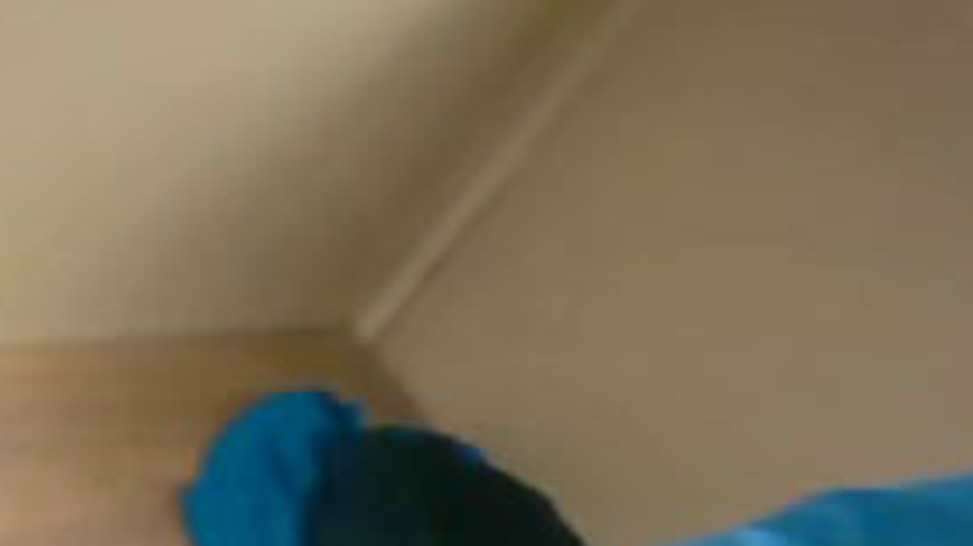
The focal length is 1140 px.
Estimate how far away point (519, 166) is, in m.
1.184
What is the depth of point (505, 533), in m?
1.104
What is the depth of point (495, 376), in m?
1.222
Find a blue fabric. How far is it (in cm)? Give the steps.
Location: (250, 495)
Opposite edges: (211, 451), (310, 495)
Apparent span = sqrt((310 - 211)^2 + (495 - 451)^2) = 108 px
True span ≈ 9.5 cm
Depth = focal length * true span / apparent span = 1140 * 9.5 / 108 = 100.3 cm
